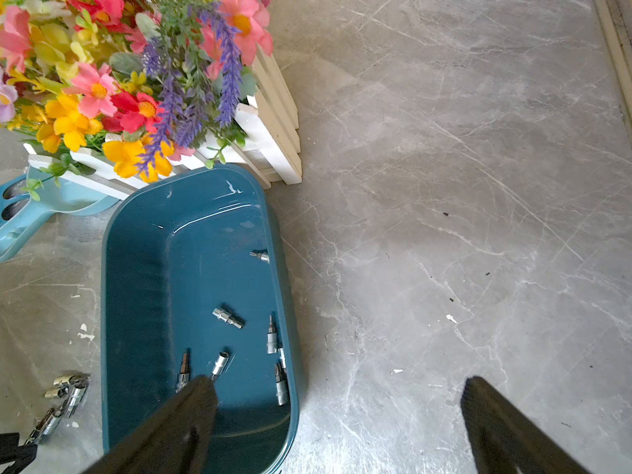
### Depth to the spot at 576,167, please. (Unit: millimeters) Tell me briefly.
In camera coordinates, the spot at 576,167 has a depth of 244 millimeters.

### Is the spot at 330,241 nearer to the point the photo was taken from than the spot at 459,318? Return a boolean.
false

### How far does the spot at 576,167 sit from the spot at 420,187, in millimeters? Tell me briefly.
Straight-line distance, the spot at 420,187 to the spot at 576,167: 149 millimeters.

### how far is it the spot at 541,242 to the spot at 330,241
(Unit: millimeters) Tell me briefly.
distance from the spot at 541,242 to the spot at 330,241 is roughly 203 millimeters

